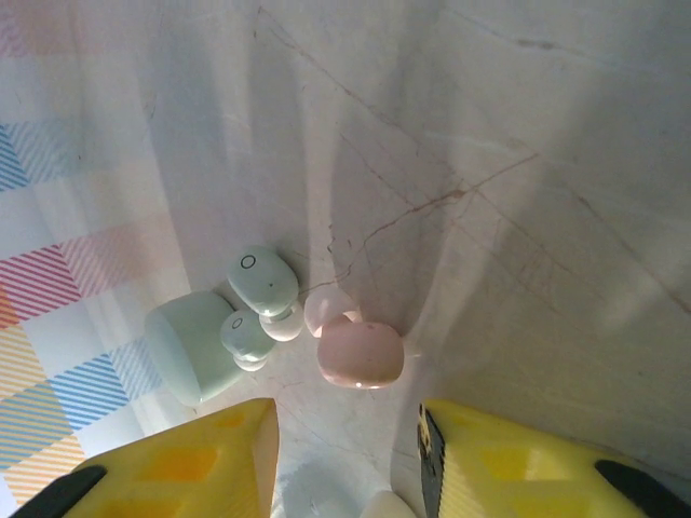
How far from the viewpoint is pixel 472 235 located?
0.069 metres

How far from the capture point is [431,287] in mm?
81

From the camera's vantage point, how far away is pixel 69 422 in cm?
60.1

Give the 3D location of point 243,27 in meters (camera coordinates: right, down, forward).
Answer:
(-0.022, -0.052, 0.095)

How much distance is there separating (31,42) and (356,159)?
275 millimetres

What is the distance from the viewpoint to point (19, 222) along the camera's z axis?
58.1 centimetres

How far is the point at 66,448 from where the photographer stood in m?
0.596

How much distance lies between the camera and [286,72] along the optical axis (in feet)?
0.292

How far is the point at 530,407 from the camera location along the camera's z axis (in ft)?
0.240

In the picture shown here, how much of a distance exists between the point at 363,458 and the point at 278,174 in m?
0.086

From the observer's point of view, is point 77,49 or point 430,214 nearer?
point 430,214

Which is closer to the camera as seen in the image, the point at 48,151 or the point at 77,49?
the point at 77,49

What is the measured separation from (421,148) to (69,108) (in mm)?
250

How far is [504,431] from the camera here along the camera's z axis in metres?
0.073

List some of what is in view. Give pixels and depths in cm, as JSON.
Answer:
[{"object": "green earbuds", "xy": [262, 281], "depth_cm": 10.9}, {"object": "pink earbud", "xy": [360, 353], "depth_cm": 8.8}]

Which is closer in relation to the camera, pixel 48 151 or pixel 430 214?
pixel 430 214

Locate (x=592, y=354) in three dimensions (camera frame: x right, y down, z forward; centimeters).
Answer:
(3.7, 1.4, 6.1)

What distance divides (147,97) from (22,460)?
639mm
